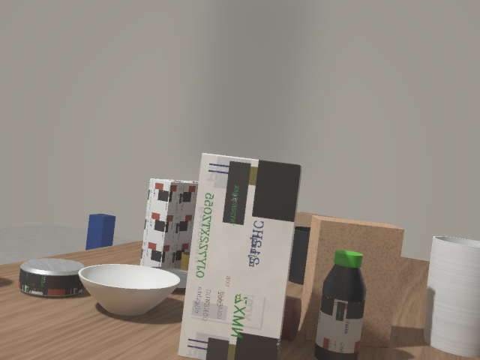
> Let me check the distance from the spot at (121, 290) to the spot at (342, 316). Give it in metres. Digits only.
0.249
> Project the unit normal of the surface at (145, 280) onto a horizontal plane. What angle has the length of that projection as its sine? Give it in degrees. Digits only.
51
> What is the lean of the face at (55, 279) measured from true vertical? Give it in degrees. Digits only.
1
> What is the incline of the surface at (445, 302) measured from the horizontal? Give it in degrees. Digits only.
88
